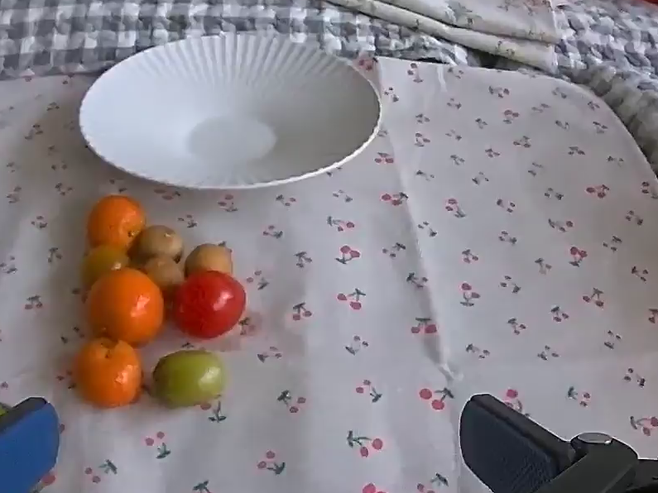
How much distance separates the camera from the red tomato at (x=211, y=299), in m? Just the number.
0.315
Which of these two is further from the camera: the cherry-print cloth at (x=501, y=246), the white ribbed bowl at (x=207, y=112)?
white ribbed bowl
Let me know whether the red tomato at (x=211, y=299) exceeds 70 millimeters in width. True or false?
false
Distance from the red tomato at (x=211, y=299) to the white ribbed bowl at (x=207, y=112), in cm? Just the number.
21.0
